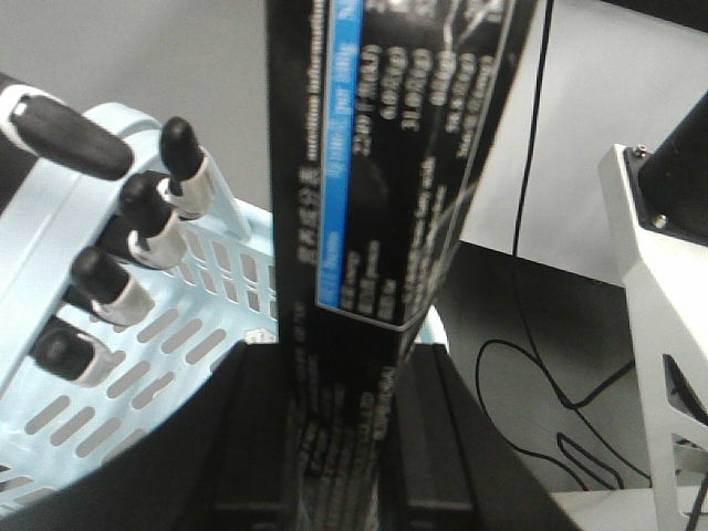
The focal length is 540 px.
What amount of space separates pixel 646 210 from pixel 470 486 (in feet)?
1.14

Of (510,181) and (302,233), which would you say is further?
(510,181)

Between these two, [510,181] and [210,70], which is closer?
[510,181]

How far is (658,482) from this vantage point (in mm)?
405

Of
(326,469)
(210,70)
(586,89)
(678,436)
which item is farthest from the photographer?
(210,70)

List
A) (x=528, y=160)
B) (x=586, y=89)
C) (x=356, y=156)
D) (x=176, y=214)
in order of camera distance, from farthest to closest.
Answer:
1. (x=528, y=160)
2. (x=586, y=89)
3. (x=176, y=214)
4. (x=356, y=156)

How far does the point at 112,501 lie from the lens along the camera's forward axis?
65 mm

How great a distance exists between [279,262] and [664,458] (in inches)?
16.93

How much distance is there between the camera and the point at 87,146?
16.1 centimetres

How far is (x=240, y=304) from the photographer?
16.97 inches

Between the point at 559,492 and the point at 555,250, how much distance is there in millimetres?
381

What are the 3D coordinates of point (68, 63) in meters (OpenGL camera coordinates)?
(-0.778, 0.506, -1.574)

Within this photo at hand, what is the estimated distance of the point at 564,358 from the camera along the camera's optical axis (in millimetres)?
1040

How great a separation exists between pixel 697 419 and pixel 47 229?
1.287ft

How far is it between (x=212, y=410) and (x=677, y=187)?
356 mm

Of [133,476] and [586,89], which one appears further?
[586,89]

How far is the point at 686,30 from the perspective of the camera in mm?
584

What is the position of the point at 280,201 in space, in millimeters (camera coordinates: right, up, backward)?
(-7, 4, -63)

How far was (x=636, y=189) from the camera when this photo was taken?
37.5 centimetres

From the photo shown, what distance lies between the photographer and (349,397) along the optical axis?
80 mm

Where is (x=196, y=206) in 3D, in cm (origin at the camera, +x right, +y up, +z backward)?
(-5.6, 1.3, -21.2)

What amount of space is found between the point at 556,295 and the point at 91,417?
0.93 metres

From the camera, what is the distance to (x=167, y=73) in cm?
161.0
